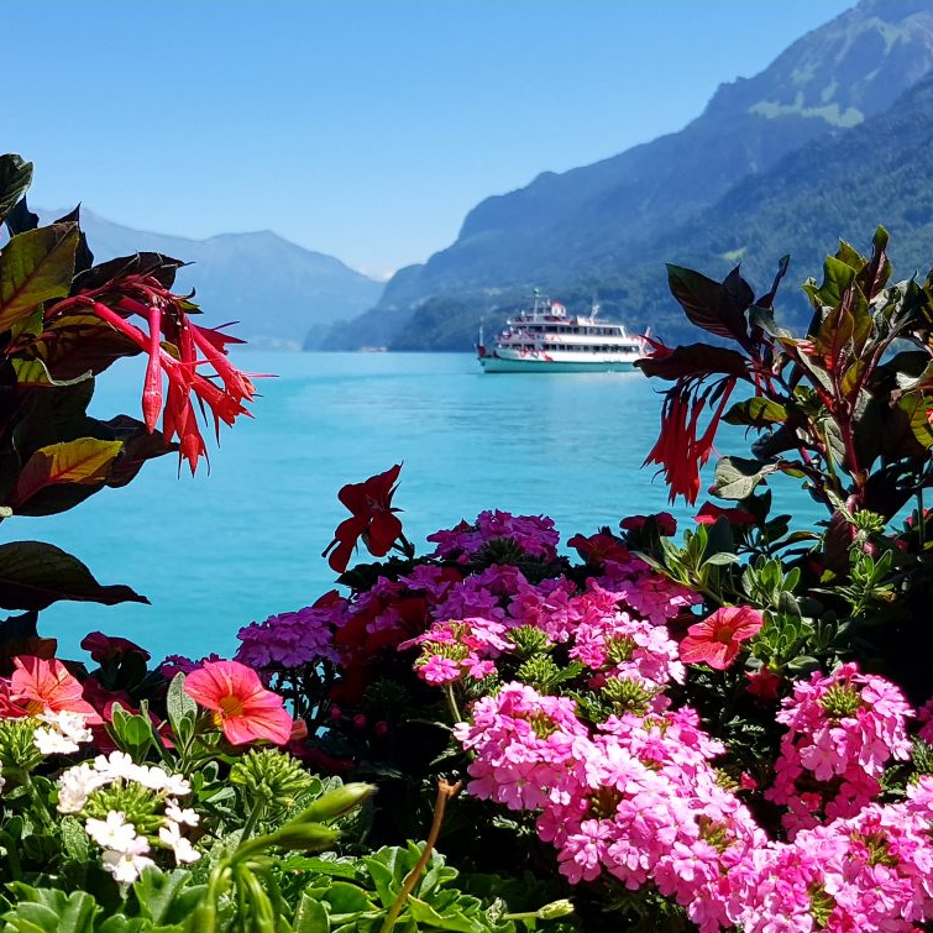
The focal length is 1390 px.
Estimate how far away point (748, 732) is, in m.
0.588
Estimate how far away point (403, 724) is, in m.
0.583
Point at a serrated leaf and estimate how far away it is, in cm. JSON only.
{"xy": [41, 578], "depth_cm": 54.1}
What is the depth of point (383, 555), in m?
0.675
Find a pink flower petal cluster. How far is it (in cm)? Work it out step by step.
Pixel: (837, 744)
Endpoints: (787, 826), (879, 677)
Size in pixels = sqrt((879 - 787)^2 + (826 - 677)^2) = 175 px
True size ≈ 6.9 cm
Depth = focal length * true size / size in pixels = 1390 * 6.9 / 175 = 54.8 cm
